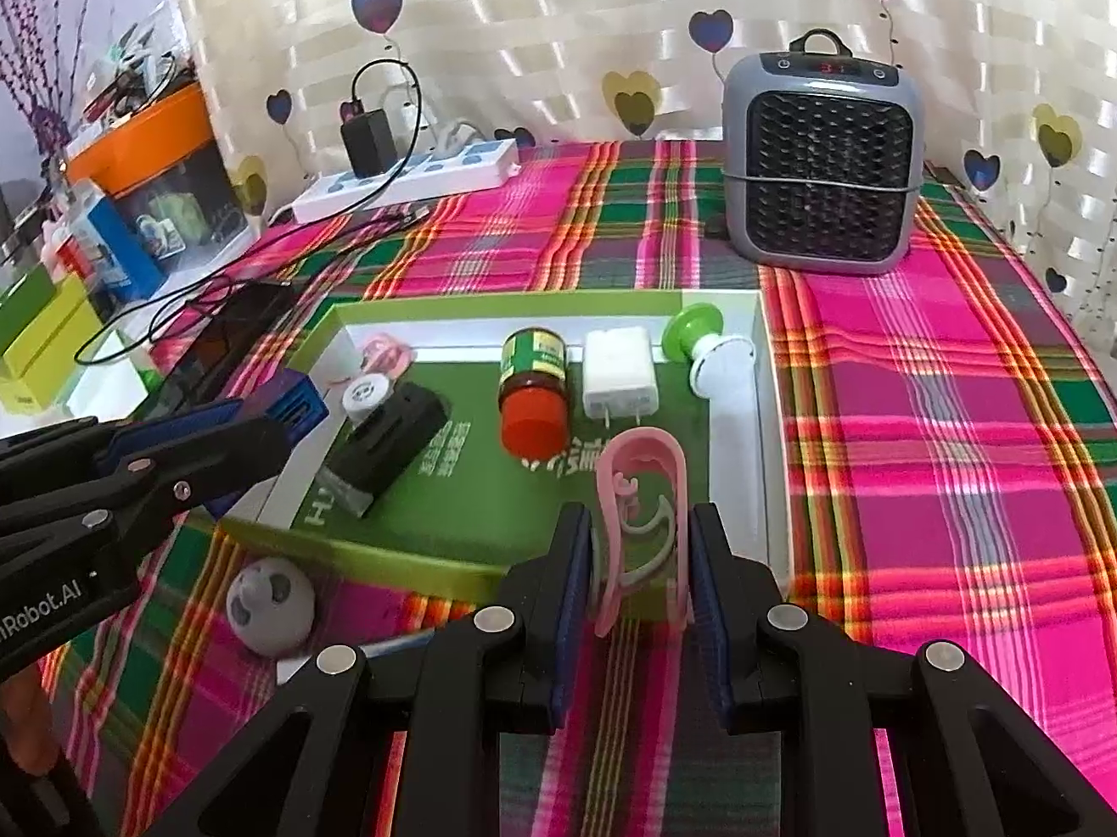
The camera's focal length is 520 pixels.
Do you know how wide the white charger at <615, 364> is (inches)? It measures about 1.2 inches.
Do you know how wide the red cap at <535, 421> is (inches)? It measures about 1.0 inches.
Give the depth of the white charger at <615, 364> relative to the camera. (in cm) Roughly 23.0 centimeters.
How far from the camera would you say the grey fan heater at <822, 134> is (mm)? That's 243 millimeters.
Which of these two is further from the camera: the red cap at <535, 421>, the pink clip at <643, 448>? The red cap is more distant.
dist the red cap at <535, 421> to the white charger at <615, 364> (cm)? approx 4.8 centimeters
